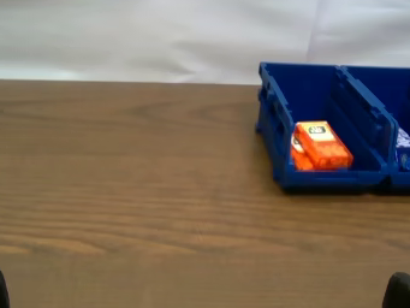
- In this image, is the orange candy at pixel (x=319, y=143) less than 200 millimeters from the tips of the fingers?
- No.
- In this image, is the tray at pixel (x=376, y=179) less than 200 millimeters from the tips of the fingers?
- No.
